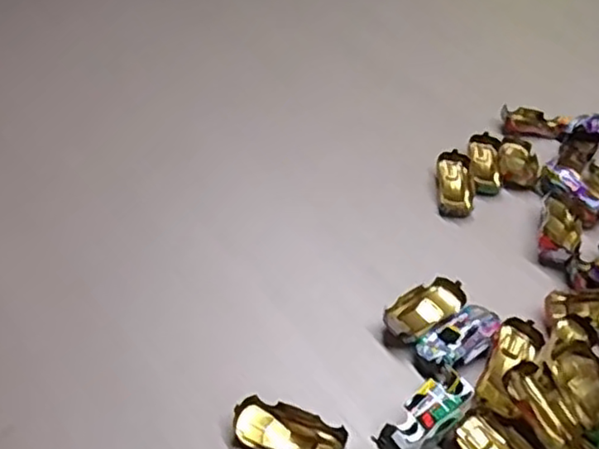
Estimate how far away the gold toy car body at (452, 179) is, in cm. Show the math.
Edge pixels: (453, 149), (458, 218)
Physical span ~ 5.8 cm
Apparent span = sqrt((458 - 453)**2 + (218 - 149)**2) = 69 px
Focal length ~ 640 px
Distance from the camera = focal length * physical span / apparent span = 640 * 5.8 / 69 = 53.8 cm
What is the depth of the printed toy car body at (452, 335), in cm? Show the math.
Edge pixels: (426, 361), (497, 314)
Physical span ~ 5.4 cm
Apparent span = sqrt((497 - 426)**2 + (361 - 314)**2) = 85 px
Distance from the camera = focal length * physical span / apparent span = 640 * 5.4 / 85 = 40.7 cm
